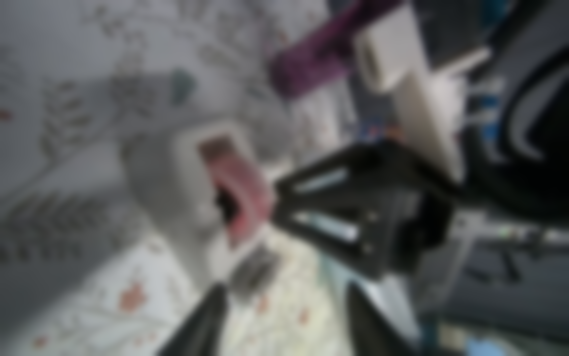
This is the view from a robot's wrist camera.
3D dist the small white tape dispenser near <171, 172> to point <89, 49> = 8.3 cm
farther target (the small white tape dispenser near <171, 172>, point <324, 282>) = point <324, 282>
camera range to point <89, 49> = 10.8 cm
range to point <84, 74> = 10.5 cm
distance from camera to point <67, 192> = 9.6 cm
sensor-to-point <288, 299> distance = 21.1 cm
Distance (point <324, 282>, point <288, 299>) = 7.9 cm
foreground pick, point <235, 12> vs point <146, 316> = point <146, 316>
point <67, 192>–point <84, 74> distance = 5.8 cm
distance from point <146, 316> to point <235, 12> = 24.3 cm
